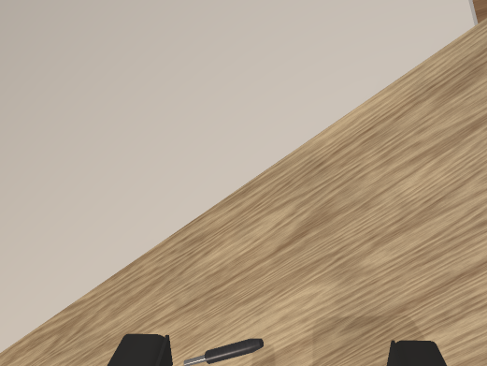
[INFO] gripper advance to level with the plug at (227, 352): 11.5 cm
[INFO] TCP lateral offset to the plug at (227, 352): left 3.4 cm
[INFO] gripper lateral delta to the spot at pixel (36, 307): left 19.2 cm
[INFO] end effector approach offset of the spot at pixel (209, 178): 19.3 cm
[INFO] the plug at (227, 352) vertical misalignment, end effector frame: down 12.1 cm
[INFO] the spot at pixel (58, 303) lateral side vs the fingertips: left
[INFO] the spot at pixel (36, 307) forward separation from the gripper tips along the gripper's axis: 18.8 cm
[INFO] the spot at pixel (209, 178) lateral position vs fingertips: left 5.1 cm
